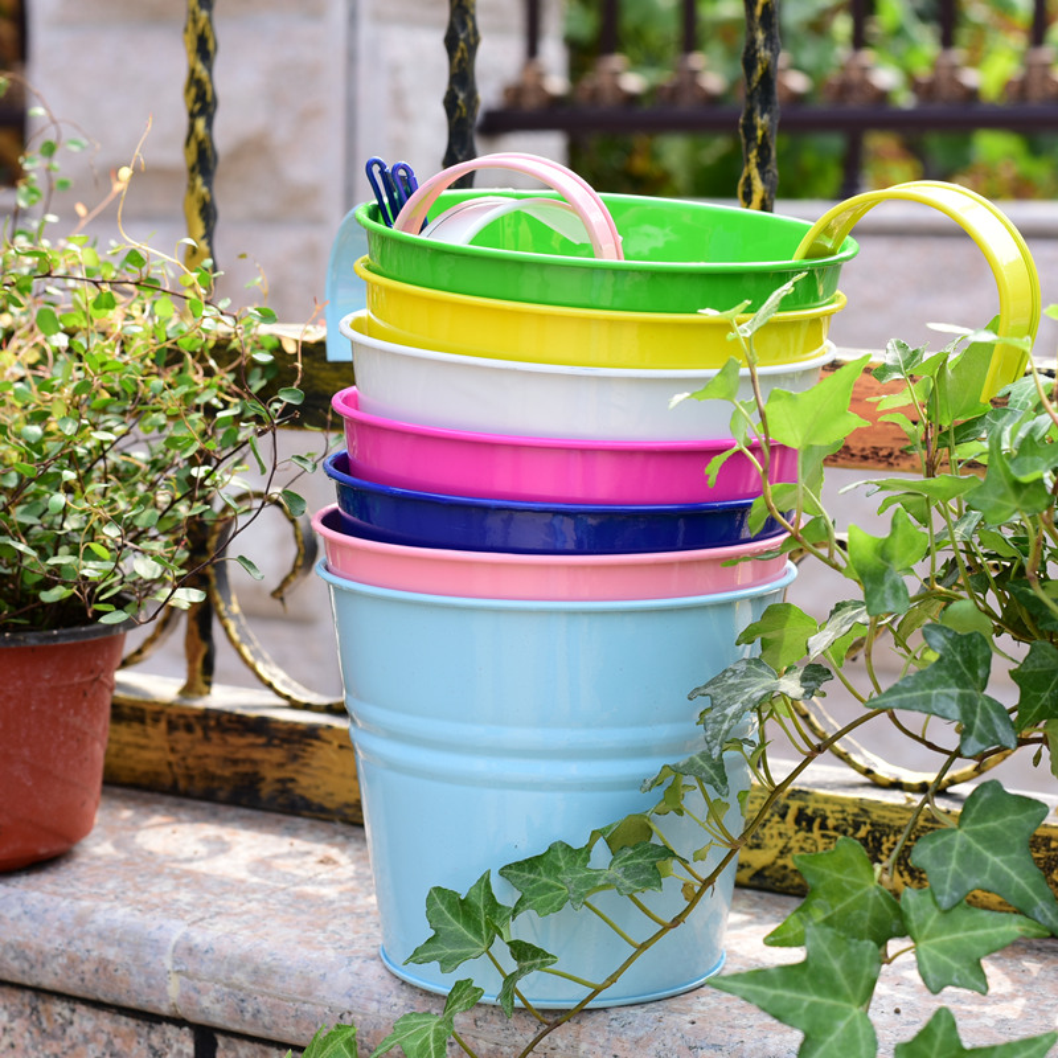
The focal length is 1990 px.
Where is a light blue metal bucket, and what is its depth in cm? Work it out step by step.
Location: (532, 761)
Edge pixels: (452, 598), (647, 999)
Apparent size = sqrt((647 - 452)**2 + (999 - 598)**2) = 446 px
Actual size ~ 14.6 cm
Distance = focal length * actual size / apparent size = 1990 * 14.6 / 446 = 65.1 cm
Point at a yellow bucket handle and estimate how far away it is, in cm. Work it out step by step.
Location: (987, 241)
Edge pixels: (854, 196), (1040, 312)
Apparent size = sqrt((1040 - 854)**2 + (312 - 196)**2) = 219 px
Actual size ~ 6.9 cm
Distance = focal length * actual size / apparent size = 1990 * 6.9 / 219 = 62.7 cm
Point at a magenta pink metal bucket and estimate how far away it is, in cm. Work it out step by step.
Location: (550, 462)
Edge pixels: (348, 450), (792, 478)
Apparent size = sqrt((792 - 348)**2 + (478 - 450)**2) = 445 px
Actual size ~ 14.3 cm
Distance = focal length * actual size / apparent size = 1990 * 14.3 / 445 = 63.9 cm
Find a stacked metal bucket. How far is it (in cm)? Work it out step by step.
Location: (546, 538)
Edge pixels: (493, 995), (579, 181)
Apparent size = sqrt((579 - 493)**2 + (995 - 181)**2) = 819 px
Actual size ~ 26.5 cm
Distance = focal length * actual size / apparent size = 1990 * 26.5 / 819 = 64.4 cm
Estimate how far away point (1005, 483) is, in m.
0.568
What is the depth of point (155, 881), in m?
0.788
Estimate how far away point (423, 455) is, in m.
0.649
